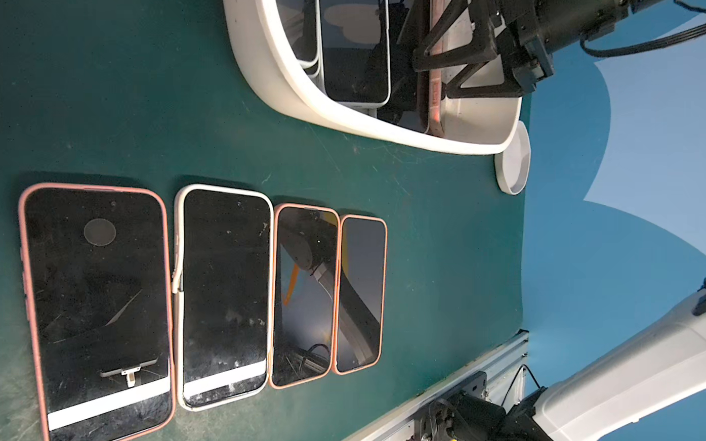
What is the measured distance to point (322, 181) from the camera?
1.044ft

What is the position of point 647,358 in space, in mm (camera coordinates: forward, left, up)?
(334, -260, -118)

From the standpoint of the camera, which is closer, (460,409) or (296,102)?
(296,102)

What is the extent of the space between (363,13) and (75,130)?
0.775 ft

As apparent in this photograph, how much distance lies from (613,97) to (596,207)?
16.4 cm

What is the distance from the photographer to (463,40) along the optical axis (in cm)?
37.0

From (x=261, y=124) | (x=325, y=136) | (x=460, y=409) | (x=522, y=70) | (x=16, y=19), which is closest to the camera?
(x=16, y=19)

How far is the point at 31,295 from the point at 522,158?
671mm

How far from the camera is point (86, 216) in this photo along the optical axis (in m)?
0.176

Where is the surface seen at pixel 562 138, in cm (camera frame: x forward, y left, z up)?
(67.8, -35.8, 12.9)

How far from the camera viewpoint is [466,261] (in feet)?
1.737

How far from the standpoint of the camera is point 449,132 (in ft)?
1.414

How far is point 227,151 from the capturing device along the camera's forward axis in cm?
24.8

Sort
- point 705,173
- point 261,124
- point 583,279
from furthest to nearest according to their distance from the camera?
point 583,279
point 705,173
point 261,124

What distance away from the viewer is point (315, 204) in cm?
31.1

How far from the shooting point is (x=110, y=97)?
0.192 metres

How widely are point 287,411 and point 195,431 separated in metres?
0.087

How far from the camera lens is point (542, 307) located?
0.706m

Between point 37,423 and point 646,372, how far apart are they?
476mm

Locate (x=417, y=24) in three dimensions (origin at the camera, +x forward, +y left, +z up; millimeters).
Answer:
(365, -58, 175)

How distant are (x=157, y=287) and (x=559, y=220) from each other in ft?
2.264

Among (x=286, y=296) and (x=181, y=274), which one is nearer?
(x=181, y=274)
